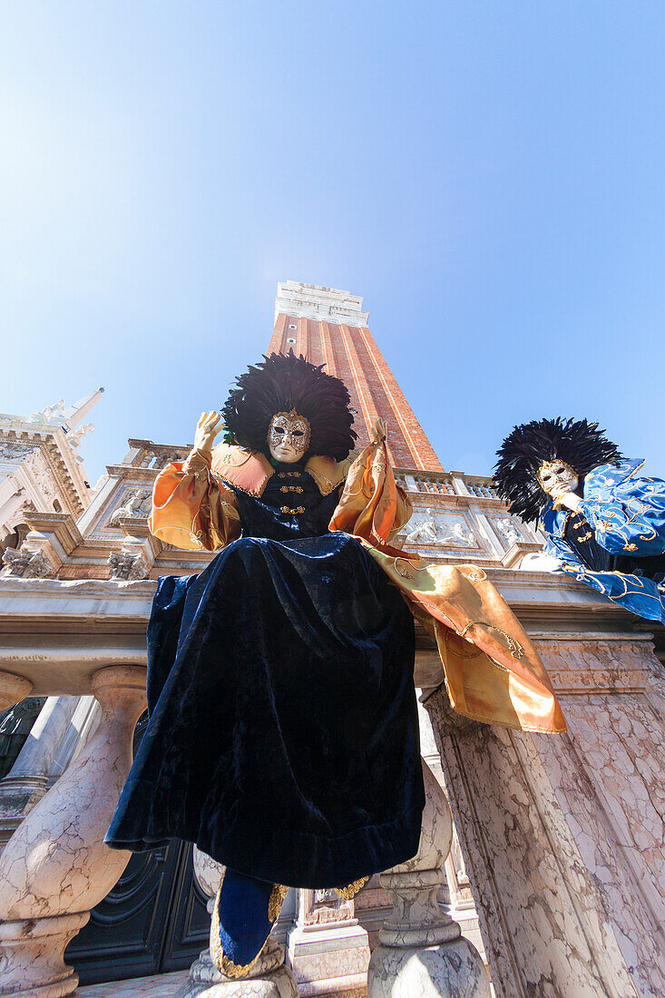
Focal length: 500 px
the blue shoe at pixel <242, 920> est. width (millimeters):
105
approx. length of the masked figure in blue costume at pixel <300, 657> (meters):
1.27
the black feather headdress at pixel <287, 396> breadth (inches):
19
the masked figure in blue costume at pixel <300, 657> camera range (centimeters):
104
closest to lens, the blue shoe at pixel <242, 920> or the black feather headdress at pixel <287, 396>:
blue shoe
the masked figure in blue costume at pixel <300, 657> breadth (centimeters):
83
